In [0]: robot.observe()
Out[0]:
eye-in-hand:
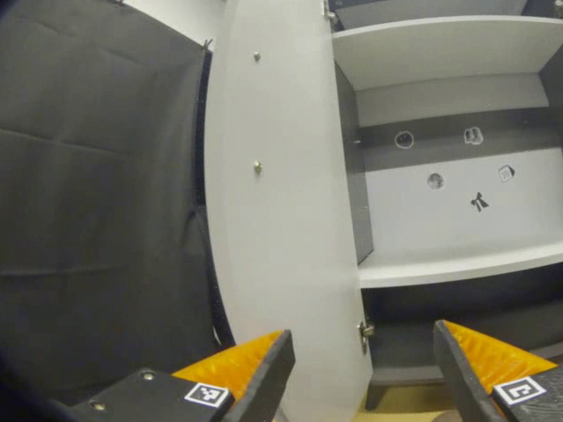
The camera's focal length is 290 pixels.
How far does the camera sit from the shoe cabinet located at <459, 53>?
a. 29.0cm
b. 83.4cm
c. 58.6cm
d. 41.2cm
d
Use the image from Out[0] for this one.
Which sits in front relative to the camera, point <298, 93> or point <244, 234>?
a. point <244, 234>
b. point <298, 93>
a
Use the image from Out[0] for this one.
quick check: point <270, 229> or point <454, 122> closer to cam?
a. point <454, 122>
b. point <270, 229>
b
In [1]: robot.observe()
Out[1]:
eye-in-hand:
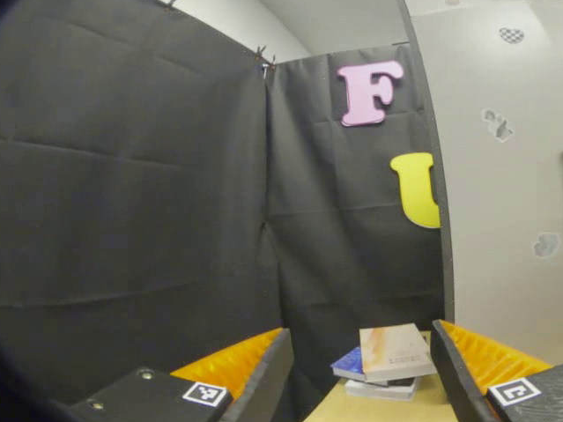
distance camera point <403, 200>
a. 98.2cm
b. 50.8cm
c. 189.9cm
a
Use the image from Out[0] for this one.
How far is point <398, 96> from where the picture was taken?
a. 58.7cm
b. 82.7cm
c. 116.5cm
a
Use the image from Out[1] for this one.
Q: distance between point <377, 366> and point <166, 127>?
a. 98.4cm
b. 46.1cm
a
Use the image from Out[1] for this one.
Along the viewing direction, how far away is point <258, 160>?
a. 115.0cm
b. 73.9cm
a
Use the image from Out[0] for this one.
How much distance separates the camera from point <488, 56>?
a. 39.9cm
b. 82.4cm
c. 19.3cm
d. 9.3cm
a
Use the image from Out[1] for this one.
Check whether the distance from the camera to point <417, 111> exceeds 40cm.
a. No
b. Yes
b
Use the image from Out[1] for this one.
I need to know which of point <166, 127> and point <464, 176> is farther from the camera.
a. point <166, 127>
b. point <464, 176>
a
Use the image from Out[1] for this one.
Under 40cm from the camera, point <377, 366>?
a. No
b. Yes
a
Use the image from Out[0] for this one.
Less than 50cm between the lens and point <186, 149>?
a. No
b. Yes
a
